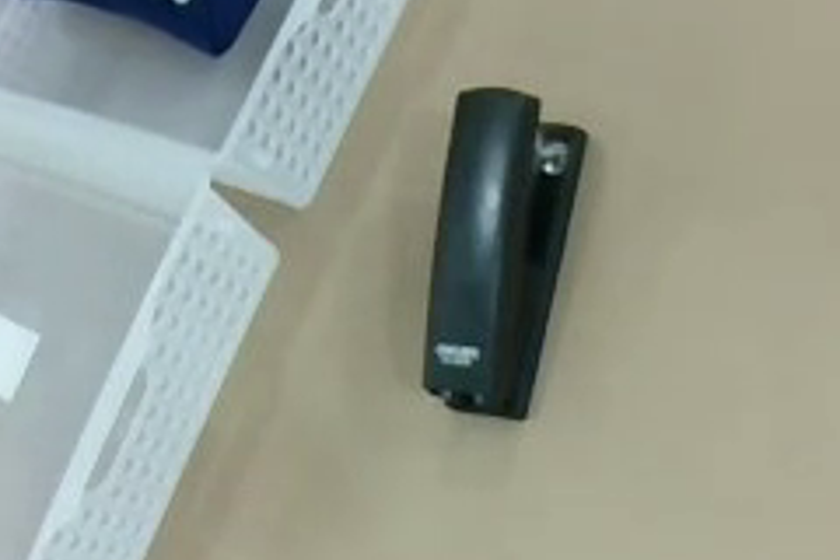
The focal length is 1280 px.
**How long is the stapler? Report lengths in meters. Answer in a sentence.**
The object referred to as the stapler is roughly 0.116 meters long.

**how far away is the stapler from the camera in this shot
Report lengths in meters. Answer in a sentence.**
The stapler has a depth from the camera of 0.447 meters.

